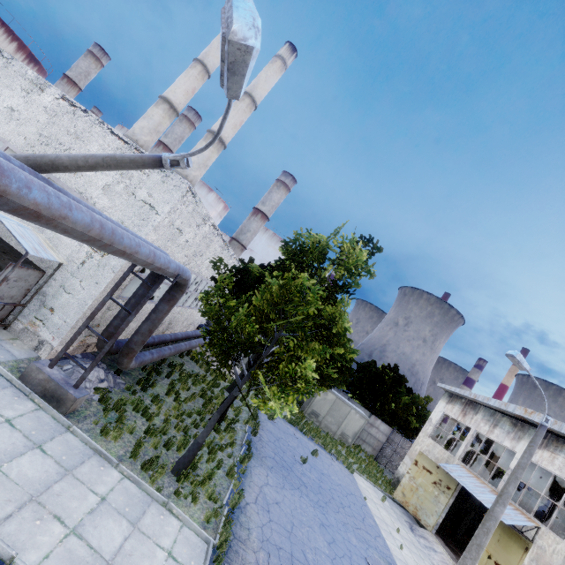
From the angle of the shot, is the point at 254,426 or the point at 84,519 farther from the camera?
the point at 254,426

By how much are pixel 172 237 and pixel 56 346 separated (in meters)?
5.67

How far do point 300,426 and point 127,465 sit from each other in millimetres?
16260

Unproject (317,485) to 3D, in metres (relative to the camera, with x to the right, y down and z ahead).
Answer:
(1.87, 10.86, 15.15)

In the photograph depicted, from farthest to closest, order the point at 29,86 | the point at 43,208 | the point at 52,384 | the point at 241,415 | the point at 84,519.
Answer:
the point at 241,415 → the point at 29,86 → the point at 52,384 → the point at 84,519 → the point at 43,208

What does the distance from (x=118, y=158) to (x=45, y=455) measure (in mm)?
7076

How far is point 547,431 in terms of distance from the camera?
1698cm

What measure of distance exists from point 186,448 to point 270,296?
22.1 ft

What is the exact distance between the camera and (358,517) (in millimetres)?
14914

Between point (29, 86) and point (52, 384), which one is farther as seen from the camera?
point (29, 86)

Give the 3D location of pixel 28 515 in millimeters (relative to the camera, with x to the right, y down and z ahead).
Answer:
(-4864, 4458, 5414)

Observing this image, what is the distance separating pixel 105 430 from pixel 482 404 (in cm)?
2584

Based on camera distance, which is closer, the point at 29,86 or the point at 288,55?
the point at 29,86

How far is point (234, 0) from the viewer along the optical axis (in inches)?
101

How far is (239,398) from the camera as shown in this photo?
63.6ft

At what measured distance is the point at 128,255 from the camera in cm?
624

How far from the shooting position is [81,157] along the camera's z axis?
477 cm

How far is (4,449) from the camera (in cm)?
620

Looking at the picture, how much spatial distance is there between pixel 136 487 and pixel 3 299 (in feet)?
24.8

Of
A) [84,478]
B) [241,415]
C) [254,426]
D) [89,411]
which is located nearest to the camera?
[84,478]

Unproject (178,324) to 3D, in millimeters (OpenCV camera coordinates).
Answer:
(-7636, 3087, 20797)

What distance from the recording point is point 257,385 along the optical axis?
33.6ft

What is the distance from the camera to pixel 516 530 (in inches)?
558
